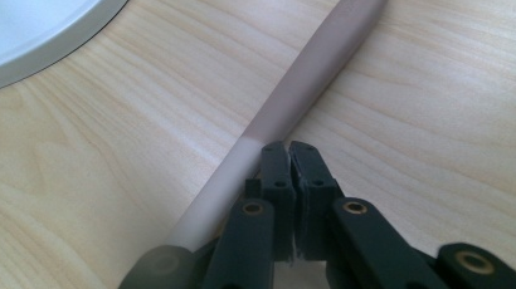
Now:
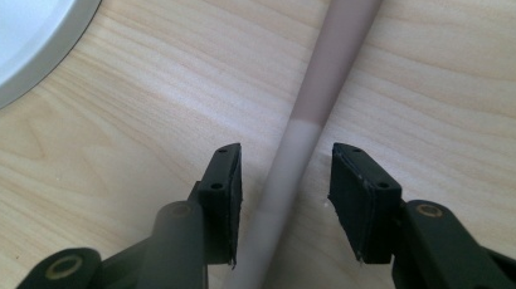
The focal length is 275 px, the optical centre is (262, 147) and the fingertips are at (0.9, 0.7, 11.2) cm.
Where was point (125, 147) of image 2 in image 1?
[78, 149]
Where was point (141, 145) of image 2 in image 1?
[95, 149]
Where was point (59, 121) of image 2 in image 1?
[25, 115]
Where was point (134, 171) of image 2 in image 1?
[78, 173]
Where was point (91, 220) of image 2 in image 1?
[11, 218]
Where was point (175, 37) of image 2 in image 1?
[161, 61]
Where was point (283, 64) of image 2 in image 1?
[253, 97]
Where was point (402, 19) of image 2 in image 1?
[369, 75]
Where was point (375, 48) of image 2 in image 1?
[341, 95]
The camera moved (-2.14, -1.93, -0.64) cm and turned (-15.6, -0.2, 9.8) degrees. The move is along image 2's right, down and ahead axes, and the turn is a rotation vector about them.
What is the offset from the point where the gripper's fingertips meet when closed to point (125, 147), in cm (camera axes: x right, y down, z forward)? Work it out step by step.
In image 1: (78, 149)
Lens distortion: small
Corrected for the turn = (78, 149) rotated by (15.6, 0.2, -9.8) degrees = (72, 105)
Shift in x = 72 − 125 = -53 px
Pixels from centre = 72 − 262 = -190 px
Depth = (focal length × move right − pixels from centre × move ahead) / shift = (275 × (-2.14) − (-190) × (-0.64)) / (-53) = (-588.5 − 121.6) / (-53) = -710.1 / (-53) = 13.4 cm
Right of the camera = (x − centre x) × depth / focal length = (125 − 262) × 13.4 / 275 = -6.7 cm
Down from the camera = (y − centre y) × depth / focal length = (147 − 147) × 13.4 / 275 = 0.0 cm
Offset = (right, down, depth) − fingertips = (-6.7, 0.0, 13.4) − (0.9, 0.7, 11.2) = (-7.6, -0.7, 2.2) cm
If I closed now, would that point be between the fingertips? no
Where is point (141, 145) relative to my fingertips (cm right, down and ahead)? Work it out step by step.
In image 1: (95, 149)
Lens distortion: small
Corrected for the turn = (95, 149) rotated by (15.6, 0.2, -9.8) degrees = (89, 102)
Shift in x = 89 − 141 = -52 px
Pixels from centre = 89 − 262 = -173 px
Depth = (focal length × move right − pixels from centre × move ahead) / shift = (275 × (-2.14) − (-173) × (-0.64)) / (-52) = (-588.5 − 110.72) / (-52) = -699.22 / (-52) = 13.4 cm
Right of the camera = (x − centre x) × depth / focal length = (141 − 262) × 13.4 / 275 = -5.9 cm
Down from the camera = (y − centre y) × depth / focal length = (145 − 147) × 13.4 / 275 = -0.1 cm
Offset = (right, down, depth) − fingertips = (-5.9, -0.1, 13.4) − (0.9, 0.7, 11.2) = (-6.8, -0.8, 2.2) cm
If I closed now, would that point be between the fingertips? no
